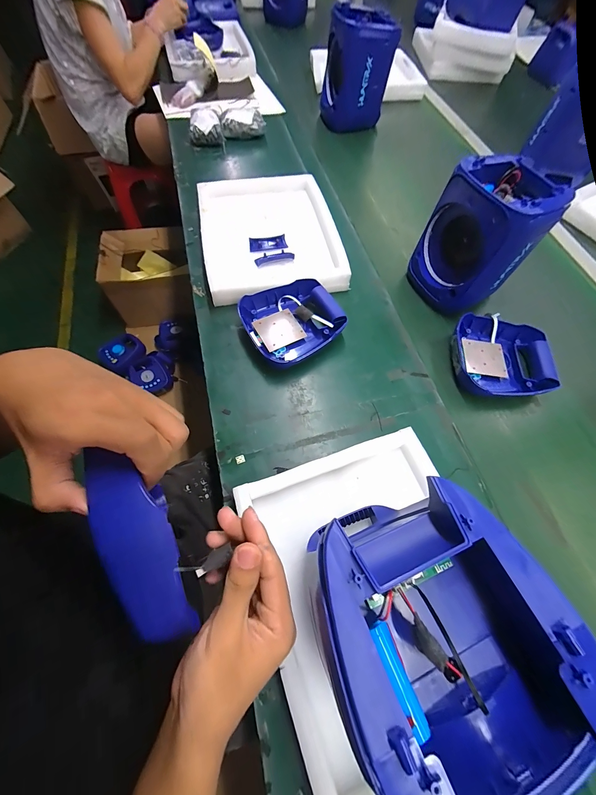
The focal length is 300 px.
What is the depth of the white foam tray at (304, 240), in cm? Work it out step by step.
Endpoints: (201, 245), (337, 229)
Actual size ~ 30.9 cm
Size in the image = sqrt((337 - 201)**2 + (245 - 229)**2) = 137 px
Depth = focal length * actual size / size in the image = 300 * 30.9 / 137 = 67.7 cm
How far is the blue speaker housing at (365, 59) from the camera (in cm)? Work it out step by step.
Endpoints: (368, 7), (351, 132)
Actual size ~ 36.7 cm
Size in the image = sqrt((368 - 351)**2 + (132 - 7)**2) = 126 px
Depth = focal length * actual size / size in the image = 300 * 36.7 / 126 = 87.4 cm
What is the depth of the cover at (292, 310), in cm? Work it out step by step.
Endpoints: (252, 342), (330, 294)
Actual size ~ 17.5 cm
Size in the image = sqrt((330 - 252)**2 + (342 - 294)**2) = 92 px
Depth = focal length * actual size / size in the image = 300 * 17.5 / 92 = 57.1 cm
